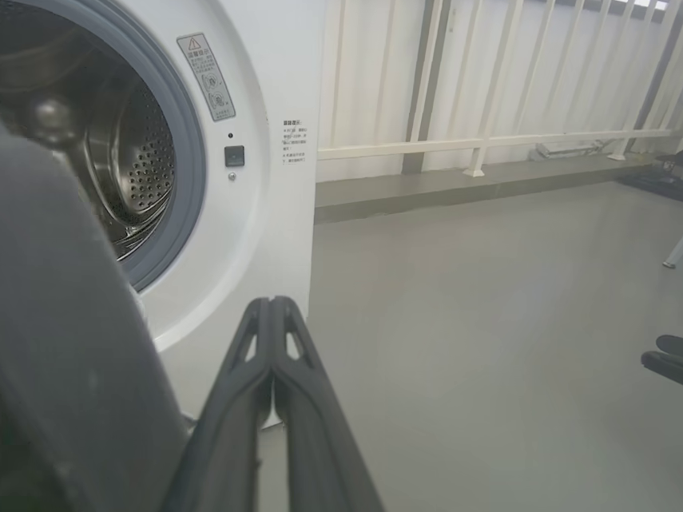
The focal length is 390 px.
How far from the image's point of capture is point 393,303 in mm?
1038

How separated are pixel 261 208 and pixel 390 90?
1243 millimetres

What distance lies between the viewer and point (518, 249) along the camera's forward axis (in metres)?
1.38

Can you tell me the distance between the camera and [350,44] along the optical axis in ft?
4.44

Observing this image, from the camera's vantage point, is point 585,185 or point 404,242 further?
point 585,185

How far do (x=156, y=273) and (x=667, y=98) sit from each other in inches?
106.30

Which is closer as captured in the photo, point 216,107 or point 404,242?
point 216,107

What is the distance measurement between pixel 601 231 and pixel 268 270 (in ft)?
4.89

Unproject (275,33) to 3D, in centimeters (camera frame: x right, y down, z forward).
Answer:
(-6.2, -21.3, 36.2)

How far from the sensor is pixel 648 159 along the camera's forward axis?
2181 millimetres

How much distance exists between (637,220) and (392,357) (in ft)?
4.46

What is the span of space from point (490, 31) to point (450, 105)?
0.937 feet

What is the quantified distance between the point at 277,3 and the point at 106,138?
1.361 feet

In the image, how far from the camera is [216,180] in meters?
0.42

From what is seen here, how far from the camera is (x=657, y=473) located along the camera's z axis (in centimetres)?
68.7

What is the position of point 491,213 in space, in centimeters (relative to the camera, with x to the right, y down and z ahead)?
(57.8, -16.6, 163.8)

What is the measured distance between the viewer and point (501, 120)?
1.70 metres

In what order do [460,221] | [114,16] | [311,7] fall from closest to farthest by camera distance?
[114,16] < [311,7] < [460,221]

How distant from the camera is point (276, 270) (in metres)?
0.49

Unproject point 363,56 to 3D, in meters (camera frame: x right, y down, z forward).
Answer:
(0.077, -0.709, 1.394)

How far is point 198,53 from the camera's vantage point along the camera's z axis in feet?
1.14

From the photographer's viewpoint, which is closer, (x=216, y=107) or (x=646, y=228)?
(x=216, y=107)

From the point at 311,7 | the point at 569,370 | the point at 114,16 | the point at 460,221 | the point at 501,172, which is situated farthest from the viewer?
the point at 501,172
